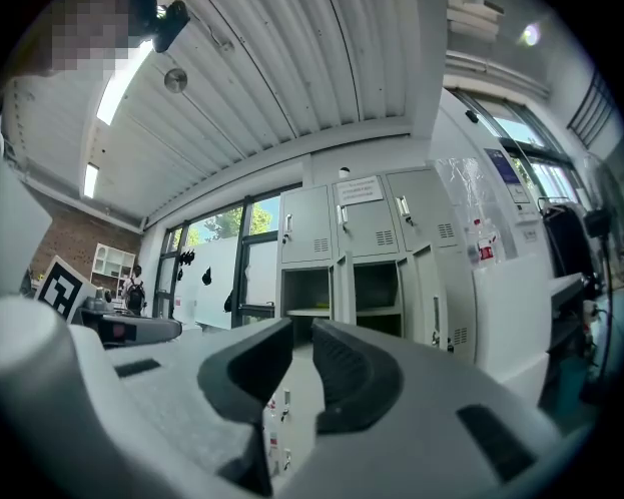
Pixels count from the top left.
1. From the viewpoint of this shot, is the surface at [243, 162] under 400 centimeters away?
Yes
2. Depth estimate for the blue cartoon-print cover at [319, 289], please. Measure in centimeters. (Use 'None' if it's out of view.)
None
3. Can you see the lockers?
Yes
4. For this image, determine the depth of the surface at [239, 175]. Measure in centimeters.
173 centimeters
